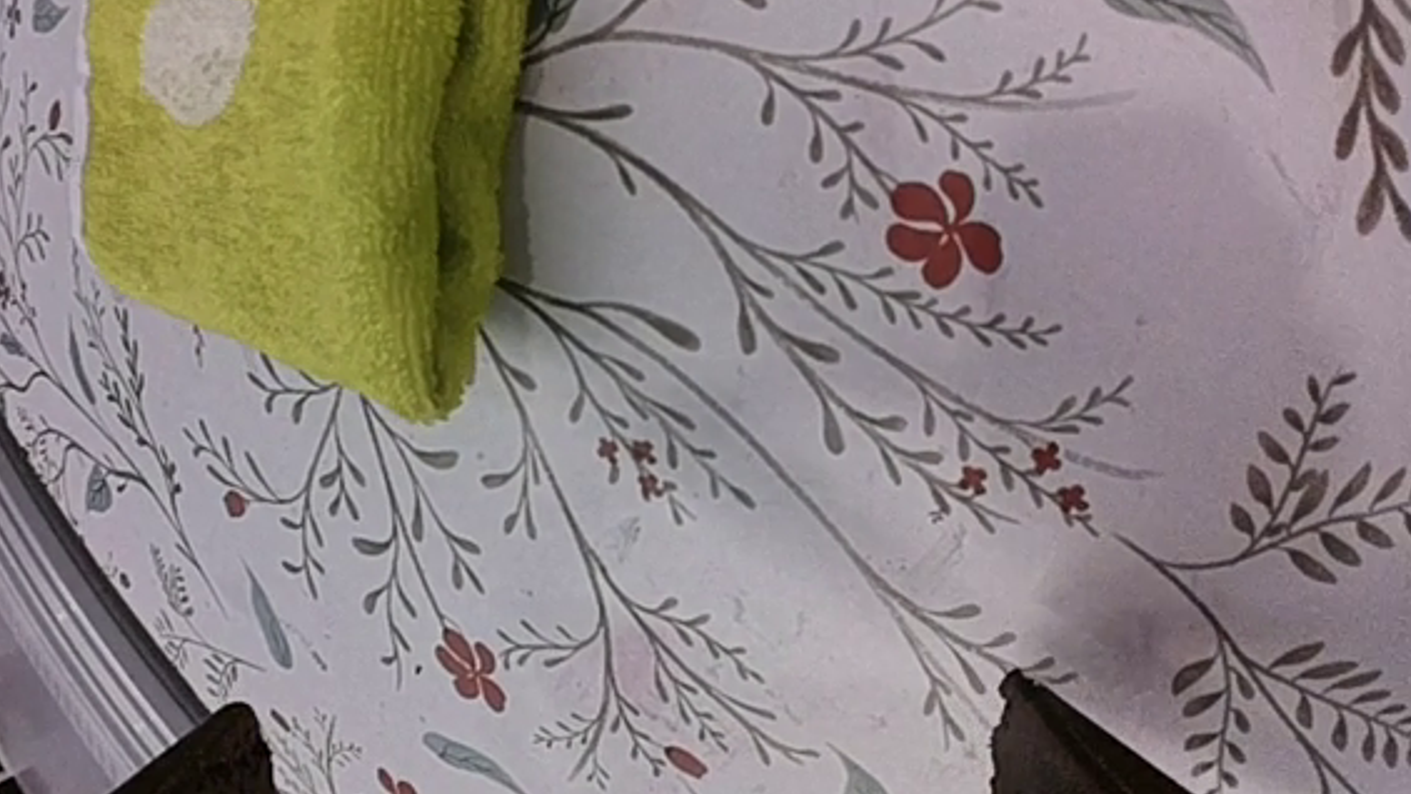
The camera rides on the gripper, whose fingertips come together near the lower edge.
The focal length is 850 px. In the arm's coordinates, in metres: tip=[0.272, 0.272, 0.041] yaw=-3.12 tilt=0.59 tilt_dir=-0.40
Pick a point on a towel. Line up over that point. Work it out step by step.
Towel: pixel (305, 31)
Spot straight below the gripper: (752, 620)
Gap right in the picture ≈ -0.067 m
Gap up in the picture ≈ 0.090 m
Picture right, in the arm's axes = (cos(yaw), sin(yaw)) = (cos(-3.12), sin(-3.12)) = (-1.000, -0.022)
Picture up, in the arm's axes = (-sin(yaw), cos(yaw)) = (0.022, -1.000)
Move = gap right × picture right + gap up × picture up = -0.067 × (-1.000, -0.022) + 0.090 × (0.022, -1.000) = (0.069, -0.089) m
New position = tip + move = (0.272, 0.272) + (0.069, -0.089) = (0.341, 0.183) m
Length of the move = √(0.069² + (-0.089)²) = 0.113 m
Lined up to begin with (within 0.02 m)? 0.113 ≥ 0.02, so no
